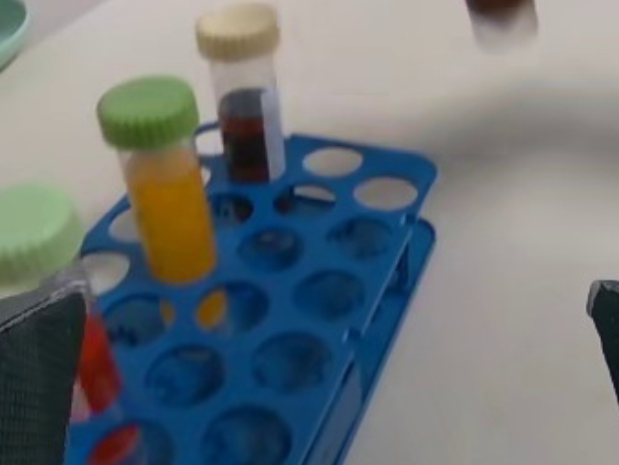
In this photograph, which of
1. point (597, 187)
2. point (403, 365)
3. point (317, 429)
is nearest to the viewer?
point (317, 429)

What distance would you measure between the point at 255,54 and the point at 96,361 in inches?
5.29

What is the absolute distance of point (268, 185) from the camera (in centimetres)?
32.4

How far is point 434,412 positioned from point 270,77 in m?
0.15

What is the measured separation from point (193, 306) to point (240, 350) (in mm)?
31

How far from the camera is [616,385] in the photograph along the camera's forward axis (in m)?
0.10

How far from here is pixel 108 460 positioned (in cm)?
22.0

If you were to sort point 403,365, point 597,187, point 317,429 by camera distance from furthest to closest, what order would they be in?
point 597,187 → point 403,365 → point 317,429

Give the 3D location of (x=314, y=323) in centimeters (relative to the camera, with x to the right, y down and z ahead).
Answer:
(0.1, 3.2, 25.4)

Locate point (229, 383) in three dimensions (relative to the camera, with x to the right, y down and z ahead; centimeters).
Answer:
(-2.6, 5.0, 23.5)

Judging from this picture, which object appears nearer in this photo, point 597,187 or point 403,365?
point 403,365

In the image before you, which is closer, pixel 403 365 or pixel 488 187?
pixel 403 365

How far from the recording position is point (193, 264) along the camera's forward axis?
0.904 ft

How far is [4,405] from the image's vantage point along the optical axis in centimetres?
7.2

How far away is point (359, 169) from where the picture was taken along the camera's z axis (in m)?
0.33

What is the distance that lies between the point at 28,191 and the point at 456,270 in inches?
7.84

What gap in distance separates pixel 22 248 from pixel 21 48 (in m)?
0.45

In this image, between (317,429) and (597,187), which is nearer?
(317,429)

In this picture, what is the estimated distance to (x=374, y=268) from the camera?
0.28 m

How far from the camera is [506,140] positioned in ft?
1.36

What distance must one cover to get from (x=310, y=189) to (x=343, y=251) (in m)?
0.05

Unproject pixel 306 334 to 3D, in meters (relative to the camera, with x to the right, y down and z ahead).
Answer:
(-0.001, 0.035, 0.251)

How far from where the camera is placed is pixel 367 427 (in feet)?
0.88
